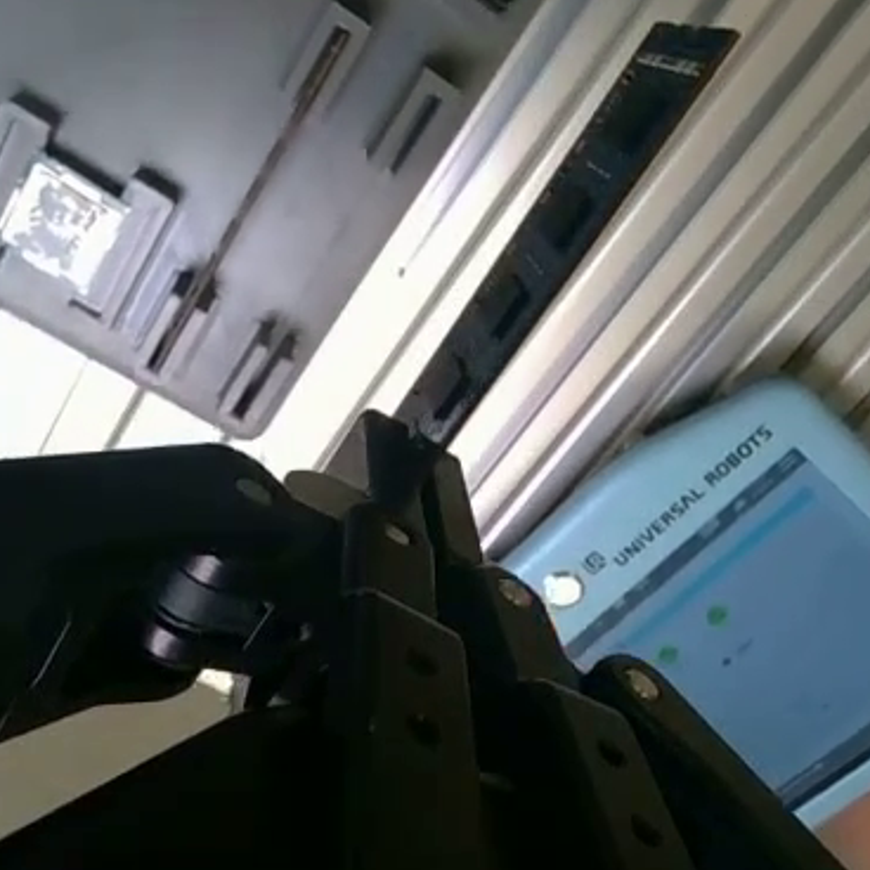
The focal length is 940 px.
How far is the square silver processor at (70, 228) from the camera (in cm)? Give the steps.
Real size: about 3.8 cm
Opposite edges: (13, 196), (112, 252)
Size in pixels = sqrt((112 - 13)^2 + (252 - 196)^2) = 114 px
Depth = focal length * real size / size in pixels = 940 * 3.8 / 114 = 31.3 cm
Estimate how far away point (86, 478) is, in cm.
10.0
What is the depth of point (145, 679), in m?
0.105
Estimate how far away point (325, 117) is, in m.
0.323
